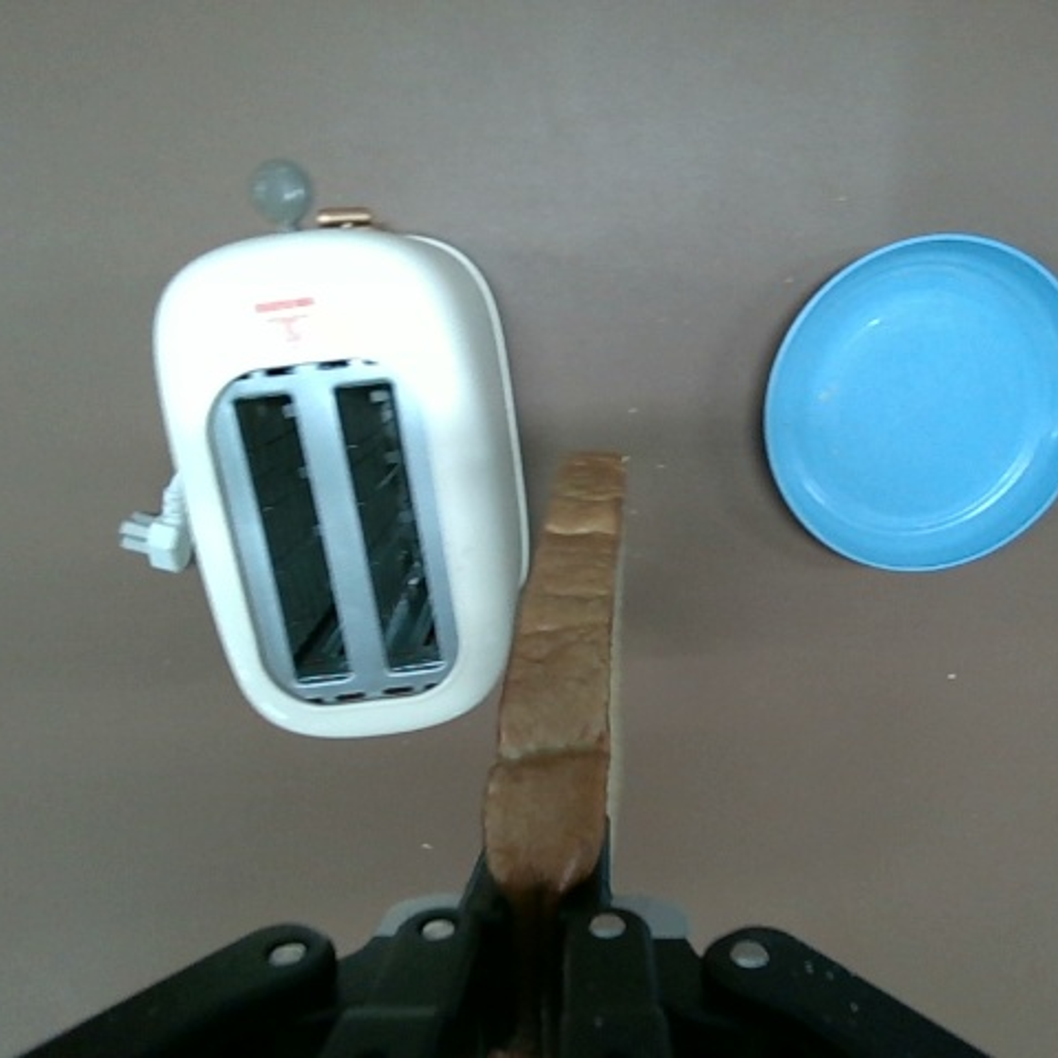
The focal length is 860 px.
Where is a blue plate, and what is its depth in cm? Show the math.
Position in the image: (933, 380)
Edge pixels: (806, 526), (1054, 278)
Size in pixels = √((1054 - 806)² + (526 - 278)²) = 351 px
Actual size ≈ 19.7 cm
Depth = focal length × actual size / size in pixels = 860 × 19.7 / 351 = 48.3 cm
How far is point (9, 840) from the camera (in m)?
0.578
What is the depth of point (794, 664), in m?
0.570
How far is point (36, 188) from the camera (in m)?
0.464
